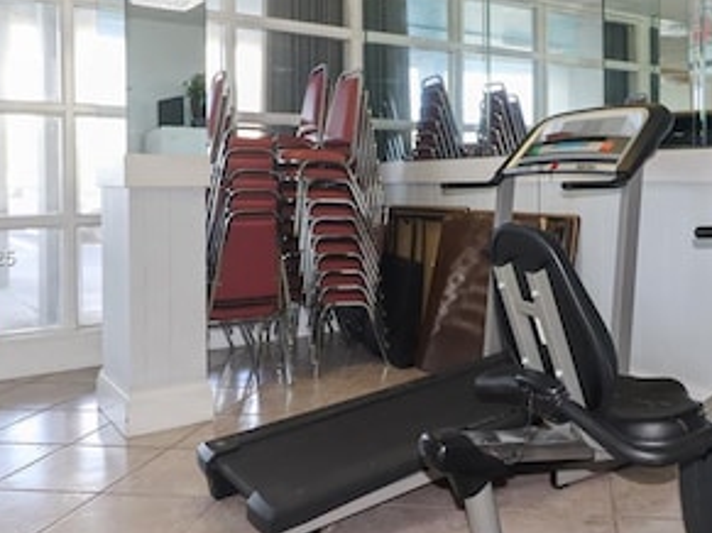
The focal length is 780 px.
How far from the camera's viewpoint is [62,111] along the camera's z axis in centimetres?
579

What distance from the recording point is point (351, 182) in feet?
16.4

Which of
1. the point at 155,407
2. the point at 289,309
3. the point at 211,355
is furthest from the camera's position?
the point at 211,355

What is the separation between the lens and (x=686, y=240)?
11.8 ft

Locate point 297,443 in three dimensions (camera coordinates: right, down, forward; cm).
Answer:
(-21, 70, 316)

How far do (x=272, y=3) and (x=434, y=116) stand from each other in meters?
1.65

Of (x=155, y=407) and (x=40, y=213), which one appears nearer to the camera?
(x=155, y=407)

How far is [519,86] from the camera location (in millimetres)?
5354

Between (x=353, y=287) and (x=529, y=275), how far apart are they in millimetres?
3295

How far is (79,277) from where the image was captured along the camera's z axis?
19.4 ft

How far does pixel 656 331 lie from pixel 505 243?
90.6 inches

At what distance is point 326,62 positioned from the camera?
6652 millimetres

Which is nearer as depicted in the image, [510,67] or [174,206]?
[174,206]

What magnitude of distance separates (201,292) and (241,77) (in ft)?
8.54

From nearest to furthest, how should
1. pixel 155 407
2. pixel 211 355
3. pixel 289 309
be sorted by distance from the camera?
pixel 155 407 → pixel 289 309 → pixel 211 355

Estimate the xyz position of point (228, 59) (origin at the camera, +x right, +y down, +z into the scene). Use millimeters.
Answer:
(-945, -1605, 6289)

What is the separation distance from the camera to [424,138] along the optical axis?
5968mm

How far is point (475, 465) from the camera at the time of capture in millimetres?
1659

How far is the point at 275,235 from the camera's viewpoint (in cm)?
483

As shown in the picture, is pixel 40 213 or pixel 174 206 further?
pixel 40 213

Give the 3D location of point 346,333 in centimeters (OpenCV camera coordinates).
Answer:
(-4, 51, 599)

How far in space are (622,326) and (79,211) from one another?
421 centimetres

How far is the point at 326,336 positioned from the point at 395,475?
341cm
